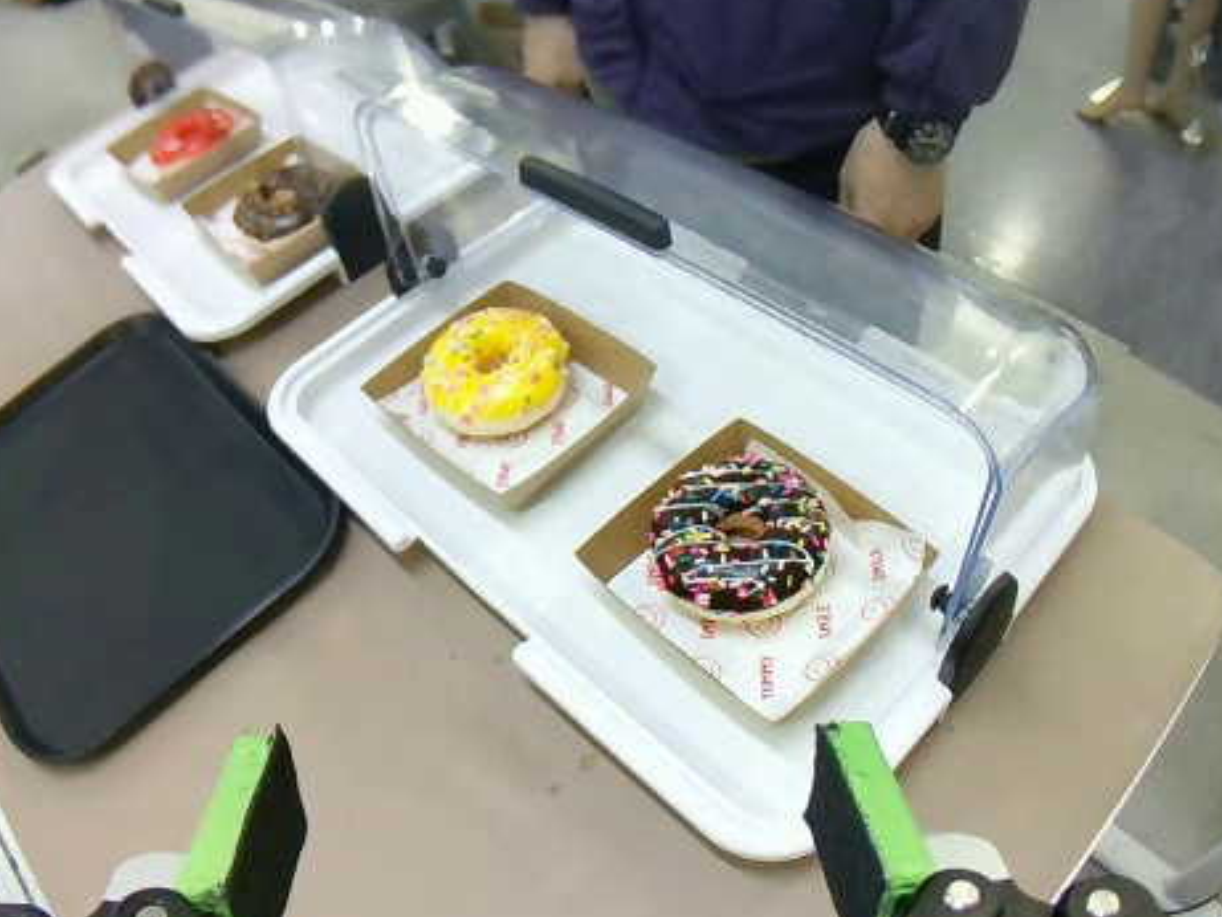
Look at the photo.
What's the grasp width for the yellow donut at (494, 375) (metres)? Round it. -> 0.09 metres
